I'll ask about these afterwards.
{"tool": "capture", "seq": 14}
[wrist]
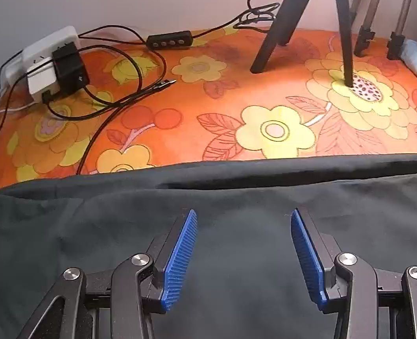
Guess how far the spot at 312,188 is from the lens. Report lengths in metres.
0.162 m
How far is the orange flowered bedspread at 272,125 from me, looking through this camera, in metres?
0.215 m
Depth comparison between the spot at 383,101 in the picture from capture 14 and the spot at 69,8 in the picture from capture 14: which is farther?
the spot at 69,8 in the picture from capture 14
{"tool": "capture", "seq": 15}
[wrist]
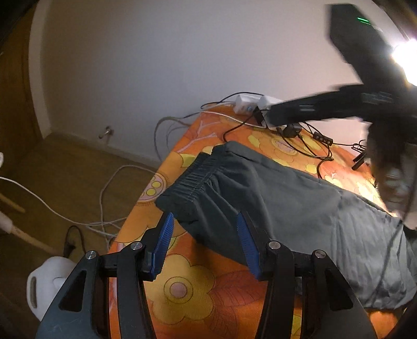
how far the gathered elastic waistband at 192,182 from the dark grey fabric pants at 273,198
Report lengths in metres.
0.096 m
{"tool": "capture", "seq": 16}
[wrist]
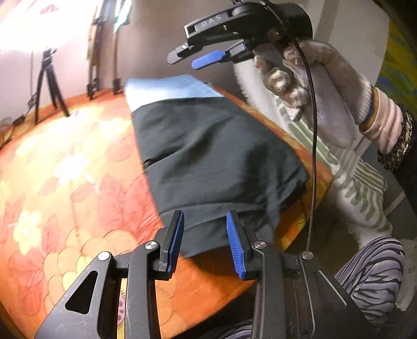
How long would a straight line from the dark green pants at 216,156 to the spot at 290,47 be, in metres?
0.173 m
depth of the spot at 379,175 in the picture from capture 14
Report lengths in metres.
0.165 m
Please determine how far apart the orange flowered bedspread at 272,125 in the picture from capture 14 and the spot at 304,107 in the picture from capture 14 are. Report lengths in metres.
0.045 m
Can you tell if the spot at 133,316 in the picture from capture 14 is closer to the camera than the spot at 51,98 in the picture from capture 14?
yep
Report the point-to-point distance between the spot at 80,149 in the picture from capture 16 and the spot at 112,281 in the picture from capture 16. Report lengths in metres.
0.245 m
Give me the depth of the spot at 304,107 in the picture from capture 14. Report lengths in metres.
0.224 m
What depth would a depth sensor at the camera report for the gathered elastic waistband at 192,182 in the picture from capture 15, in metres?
0.175 m
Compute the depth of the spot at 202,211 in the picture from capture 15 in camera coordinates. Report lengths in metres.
0.152 m
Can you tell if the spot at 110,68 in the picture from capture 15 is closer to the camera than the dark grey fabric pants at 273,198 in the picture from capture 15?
nope
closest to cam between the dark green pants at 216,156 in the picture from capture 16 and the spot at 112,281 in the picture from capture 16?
the spot at 112,281 in the picture from capture 16
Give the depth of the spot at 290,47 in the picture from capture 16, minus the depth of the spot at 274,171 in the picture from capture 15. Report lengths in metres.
-0.095 m
